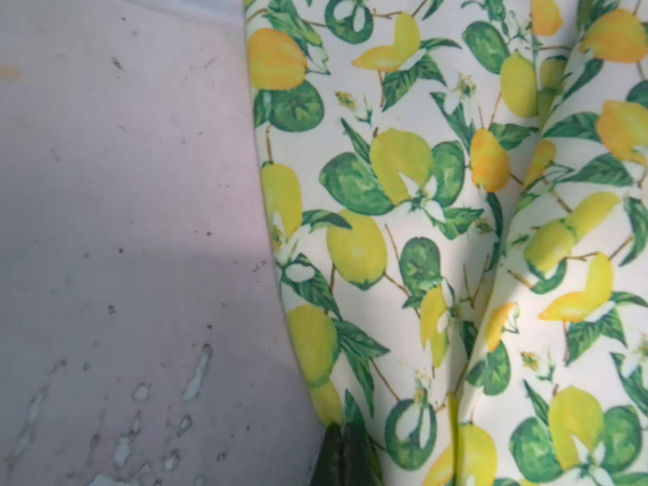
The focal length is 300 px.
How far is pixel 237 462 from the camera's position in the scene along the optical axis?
0.299ft

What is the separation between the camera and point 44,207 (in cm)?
9.5

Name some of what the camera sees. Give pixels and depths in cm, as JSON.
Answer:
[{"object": "lemon cloth", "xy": [523, 251], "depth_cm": 10.3}]

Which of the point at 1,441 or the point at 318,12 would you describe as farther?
the point at 318,12

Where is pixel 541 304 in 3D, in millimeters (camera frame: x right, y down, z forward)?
(78, 21, 100)

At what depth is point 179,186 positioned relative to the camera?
0.330ft

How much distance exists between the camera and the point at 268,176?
0.340 ft

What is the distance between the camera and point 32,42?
3.93 inches

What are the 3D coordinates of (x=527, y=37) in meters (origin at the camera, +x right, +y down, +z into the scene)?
(0.090, -0.085, 0.129)

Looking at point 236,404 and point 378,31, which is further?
point 378,31

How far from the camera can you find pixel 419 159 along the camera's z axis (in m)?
0.111

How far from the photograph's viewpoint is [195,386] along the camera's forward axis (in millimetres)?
93

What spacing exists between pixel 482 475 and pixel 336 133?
12.0cm

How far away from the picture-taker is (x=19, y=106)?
3.83 inches

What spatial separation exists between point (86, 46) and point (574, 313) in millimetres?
186

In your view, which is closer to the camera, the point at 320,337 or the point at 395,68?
the point at 320,337

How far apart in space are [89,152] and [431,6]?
0.136 m

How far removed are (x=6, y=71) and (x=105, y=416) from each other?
101 millimetres
